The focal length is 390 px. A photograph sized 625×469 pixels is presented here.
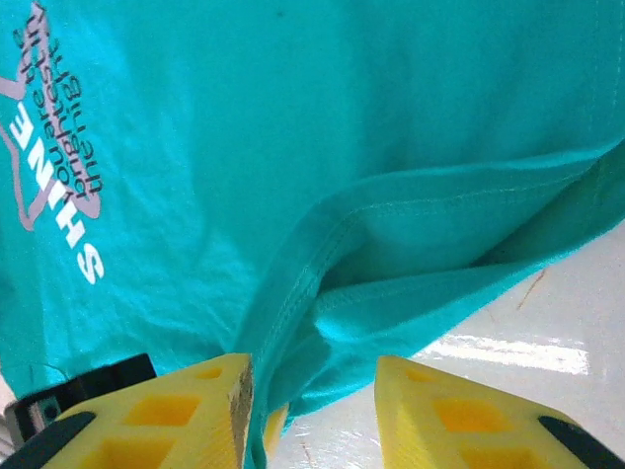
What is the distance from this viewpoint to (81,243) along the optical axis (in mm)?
284

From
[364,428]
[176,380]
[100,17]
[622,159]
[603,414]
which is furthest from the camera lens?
[100,17]

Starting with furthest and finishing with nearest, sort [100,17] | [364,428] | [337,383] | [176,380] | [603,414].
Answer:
[100,17]
[364,428]
[337,383]
[603,414]
[176,380]

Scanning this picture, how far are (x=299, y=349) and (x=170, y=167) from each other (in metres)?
0.125

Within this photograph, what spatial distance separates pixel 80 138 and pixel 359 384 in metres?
0.230

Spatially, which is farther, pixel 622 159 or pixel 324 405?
pixel 324 405

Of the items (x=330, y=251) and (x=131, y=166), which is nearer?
(x=330, y=251)

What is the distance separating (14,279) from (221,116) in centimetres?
33.0

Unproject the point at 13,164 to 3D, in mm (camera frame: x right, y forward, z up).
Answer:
(-246, 313, 57)

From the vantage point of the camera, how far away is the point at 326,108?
152mm

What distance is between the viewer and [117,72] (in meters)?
0.214

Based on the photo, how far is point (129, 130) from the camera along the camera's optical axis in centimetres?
22.1

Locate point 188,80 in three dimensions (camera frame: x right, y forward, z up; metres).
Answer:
(-0.060, 0.187, 0.075)

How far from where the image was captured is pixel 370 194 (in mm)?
127

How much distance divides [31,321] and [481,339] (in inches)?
16.32

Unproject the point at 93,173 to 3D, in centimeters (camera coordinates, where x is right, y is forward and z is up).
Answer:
(-14.4, 25.2, 4.0)

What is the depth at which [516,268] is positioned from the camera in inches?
4.85

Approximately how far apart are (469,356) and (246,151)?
128mm

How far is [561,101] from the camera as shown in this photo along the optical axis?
112 mm

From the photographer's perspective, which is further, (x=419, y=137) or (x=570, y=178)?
(x=419, y=137)

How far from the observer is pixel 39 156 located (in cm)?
28.6

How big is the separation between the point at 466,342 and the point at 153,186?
0.594 ft

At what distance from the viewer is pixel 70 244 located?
0.293 m
